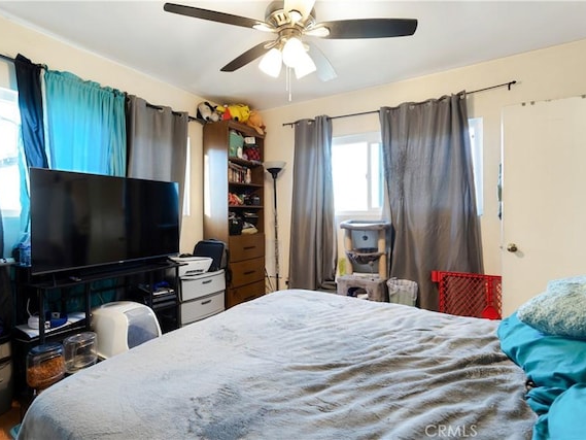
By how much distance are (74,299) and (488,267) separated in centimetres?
345

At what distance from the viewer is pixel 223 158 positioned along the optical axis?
331 cm

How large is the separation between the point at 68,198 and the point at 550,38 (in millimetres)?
3709

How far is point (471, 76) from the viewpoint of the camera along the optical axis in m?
2.83

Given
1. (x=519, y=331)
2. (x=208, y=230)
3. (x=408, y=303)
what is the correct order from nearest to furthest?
(x=519, y=331) < (x=408, y=303) < (x=208, y=230)

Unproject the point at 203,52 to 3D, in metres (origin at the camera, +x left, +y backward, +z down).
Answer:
(0.74, -2.47, -1.37)

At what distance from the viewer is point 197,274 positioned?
2.86 metres

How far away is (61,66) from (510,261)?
374cm

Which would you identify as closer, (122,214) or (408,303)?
(122,214)

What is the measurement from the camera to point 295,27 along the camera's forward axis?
1.74 m

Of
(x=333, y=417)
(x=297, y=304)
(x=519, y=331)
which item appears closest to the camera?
(x=333, y=417)

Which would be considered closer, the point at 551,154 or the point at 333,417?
the point at 333,417

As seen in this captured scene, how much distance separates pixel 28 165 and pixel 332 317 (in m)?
2.21

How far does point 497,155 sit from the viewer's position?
9.05ft

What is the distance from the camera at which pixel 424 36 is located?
2.34 metres

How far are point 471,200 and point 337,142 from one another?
1.51m

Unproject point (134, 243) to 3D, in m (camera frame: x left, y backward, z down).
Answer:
(1.28, -2.41, 0.19)

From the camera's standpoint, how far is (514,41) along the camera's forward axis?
2.44m

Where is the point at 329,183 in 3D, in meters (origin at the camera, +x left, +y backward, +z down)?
(-0.39, -3.40, -0.40)

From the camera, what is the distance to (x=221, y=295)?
317 centimetres

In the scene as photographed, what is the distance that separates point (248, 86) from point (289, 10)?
1.63 m

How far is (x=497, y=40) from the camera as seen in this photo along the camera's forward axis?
7.95ft

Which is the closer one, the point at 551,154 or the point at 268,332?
the point at 268,332
